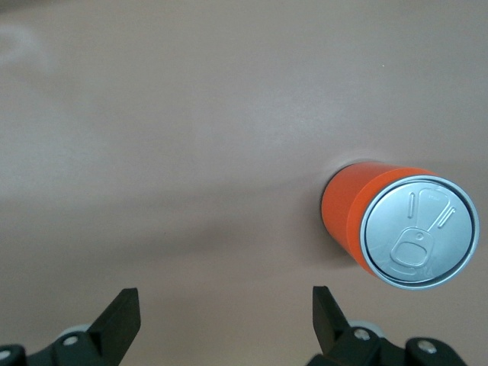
Check whether the grey lid at 421,225 lies right of the TCP. Reply YES or NO.
Answer:
YES
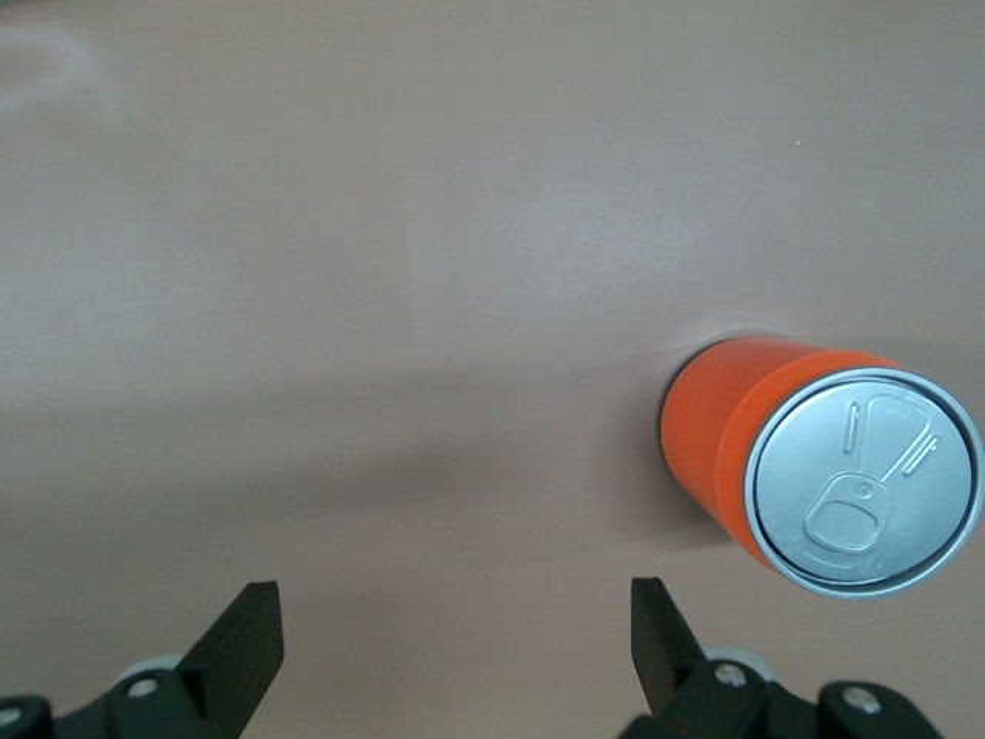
Check whether the grey lid at 864,476 lies right of the TCP. Reply YES or NO.
Answer:
YES
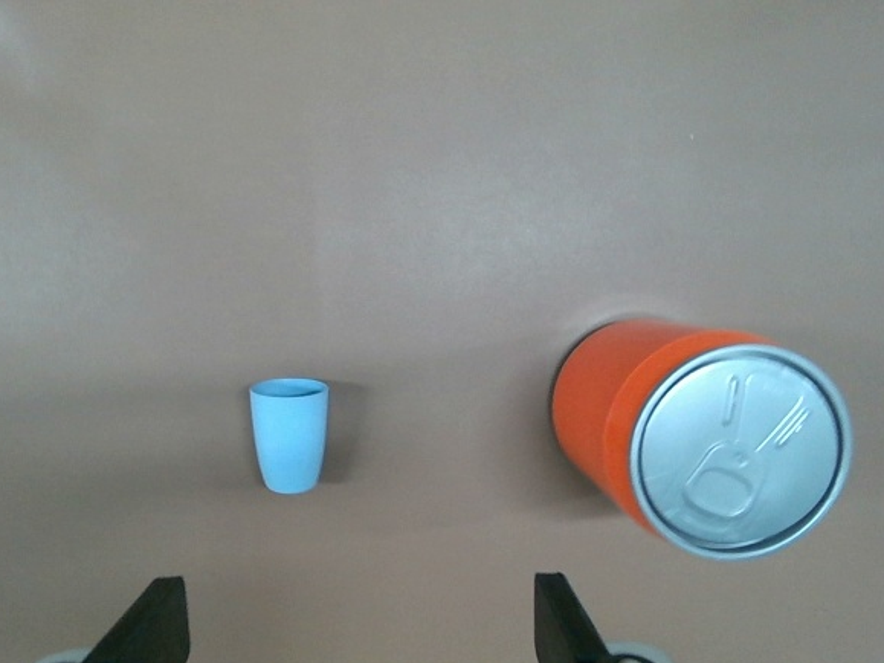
Check whether the grey lid at 741,443 lies right of the TCP. Reply YES or NO.
Answer:
YES
